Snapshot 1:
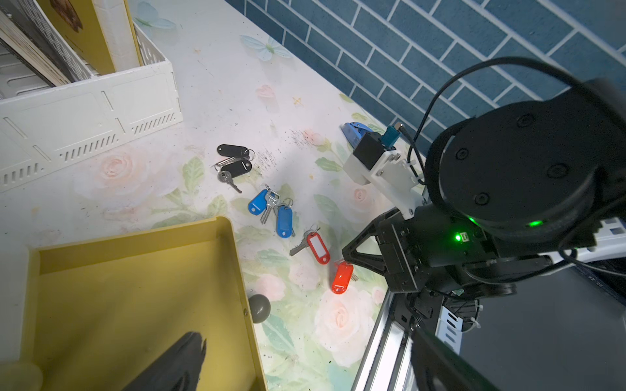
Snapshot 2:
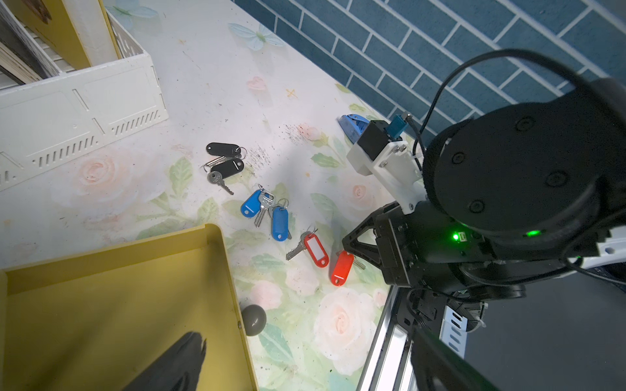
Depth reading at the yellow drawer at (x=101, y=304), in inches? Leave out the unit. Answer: 8.6
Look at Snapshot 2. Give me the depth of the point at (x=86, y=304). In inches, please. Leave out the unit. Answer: 8.4
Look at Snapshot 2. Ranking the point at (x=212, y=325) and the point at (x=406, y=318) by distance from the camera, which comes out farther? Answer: point at (x=406, y=318)
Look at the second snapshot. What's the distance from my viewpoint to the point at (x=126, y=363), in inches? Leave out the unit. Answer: 8.1
